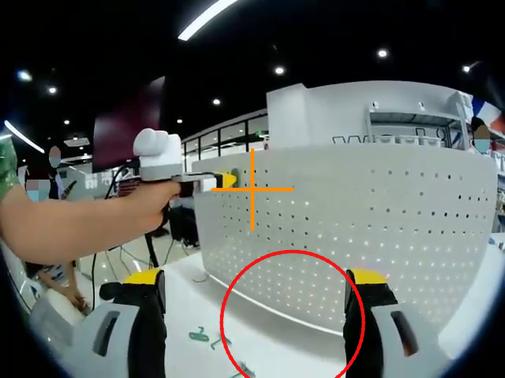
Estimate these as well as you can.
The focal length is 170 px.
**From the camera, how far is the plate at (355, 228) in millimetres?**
209 mm

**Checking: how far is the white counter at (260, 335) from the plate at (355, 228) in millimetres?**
290 mm

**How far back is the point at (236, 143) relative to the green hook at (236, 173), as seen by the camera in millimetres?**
3928 mm

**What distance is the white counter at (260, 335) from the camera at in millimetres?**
264 mm

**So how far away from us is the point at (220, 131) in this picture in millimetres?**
4580 mm

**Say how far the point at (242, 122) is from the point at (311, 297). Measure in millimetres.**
4333 mm

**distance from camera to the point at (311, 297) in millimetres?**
267 mm

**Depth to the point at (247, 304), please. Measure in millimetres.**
369 mm

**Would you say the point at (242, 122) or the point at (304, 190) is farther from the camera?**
the point at (242, 122)

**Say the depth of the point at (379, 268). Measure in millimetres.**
185 mm

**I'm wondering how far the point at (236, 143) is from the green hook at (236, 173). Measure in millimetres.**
4169 mm

